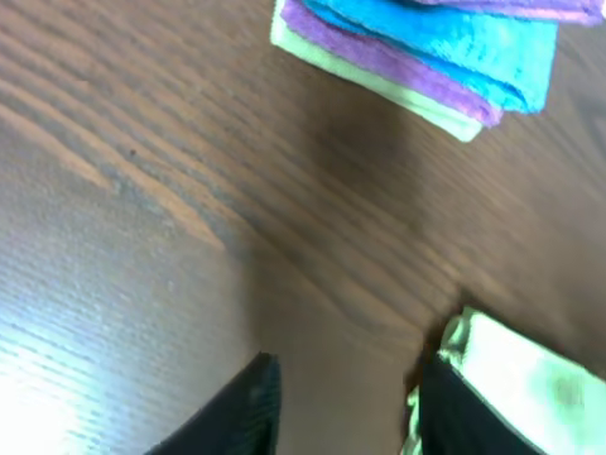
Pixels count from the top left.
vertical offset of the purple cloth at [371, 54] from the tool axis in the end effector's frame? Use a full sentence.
On the wrist cam picture, the purple cloth at [371, 54] is away from where the fingers aim, vertically, by 6 centimeters up.
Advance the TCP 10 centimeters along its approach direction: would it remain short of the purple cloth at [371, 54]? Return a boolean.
true
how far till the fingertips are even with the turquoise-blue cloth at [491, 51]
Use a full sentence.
Depth-wise, along the approach, the turquoise-blue cloth at [491, 51] lies in front of the fingers by 16 centimeters.
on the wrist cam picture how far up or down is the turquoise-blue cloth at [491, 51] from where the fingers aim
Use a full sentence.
On the wrist cam picture, the turquoise-blue cloth at [491, 51] is away from where the fingers aim, vertically, by 6 centimeters up.
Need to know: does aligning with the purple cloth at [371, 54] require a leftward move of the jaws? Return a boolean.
false
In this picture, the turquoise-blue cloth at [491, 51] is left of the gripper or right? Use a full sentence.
With the gripper as reference, the turquoise-blue cloth at [491, 51] sits to the right.
